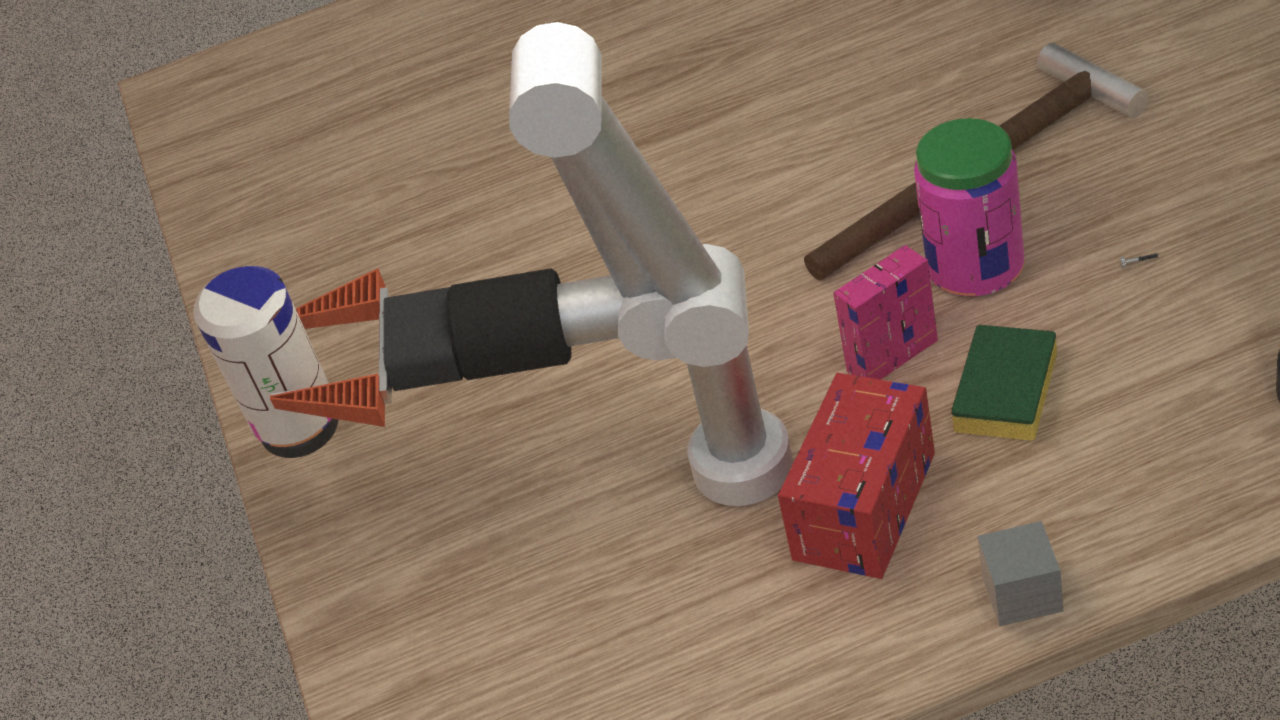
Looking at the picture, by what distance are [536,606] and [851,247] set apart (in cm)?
42.1

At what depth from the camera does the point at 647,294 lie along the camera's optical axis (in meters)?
1.402

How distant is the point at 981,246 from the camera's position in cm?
159.1

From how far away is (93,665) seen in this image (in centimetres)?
264.0

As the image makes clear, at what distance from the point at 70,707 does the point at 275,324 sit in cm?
138.1

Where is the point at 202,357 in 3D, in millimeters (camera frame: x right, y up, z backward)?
(-388, 2, -1771)

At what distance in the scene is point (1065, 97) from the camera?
1.759 meters

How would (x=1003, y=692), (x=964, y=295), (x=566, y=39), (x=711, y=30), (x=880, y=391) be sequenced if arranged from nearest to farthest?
(x=566, y=39) < (x=1003, y=692) < (x=880, y=391) < (x=964, y=295) < (x=711, y=30)

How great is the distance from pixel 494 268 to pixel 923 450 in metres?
0.470

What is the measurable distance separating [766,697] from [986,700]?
0.499 feet

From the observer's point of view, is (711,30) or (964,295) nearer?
(964,295)

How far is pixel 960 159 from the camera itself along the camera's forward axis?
156.0 cm

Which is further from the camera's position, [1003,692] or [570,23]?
[570,23]

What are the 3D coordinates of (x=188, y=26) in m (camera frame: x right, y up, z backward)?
(-0.841, 0.621, -3.720)

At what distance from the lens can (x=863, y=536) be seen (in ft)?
4.657

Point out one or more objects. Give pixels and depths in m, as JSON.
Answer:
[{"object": "jar", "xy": [969, 207], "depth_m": 1.562}, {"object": "sponge", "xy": [1004, 382], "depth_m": 1.528}]

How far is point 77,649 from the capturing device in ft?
8.747

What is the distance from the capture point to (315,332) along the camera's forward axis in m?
1.765
